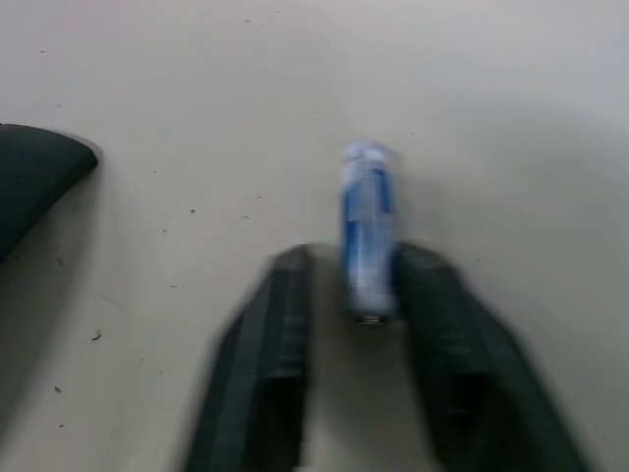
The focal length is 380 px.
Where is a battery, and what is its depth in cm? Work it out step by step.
Location: (369, 211)
Edge pixels: (342, 232), (396, 230)
Size in pixels = √((396 - 342)² + (232 - 230)²) = 54 px
True size ≈ 1.4 cm
Depth = focal length · true size / size in pixels = 380 · 1.4 / 54 = 9.9 cm
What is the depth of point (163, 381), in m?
0.088
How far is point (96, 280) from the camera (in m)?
0.101
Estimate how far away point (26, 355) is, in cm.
9.1
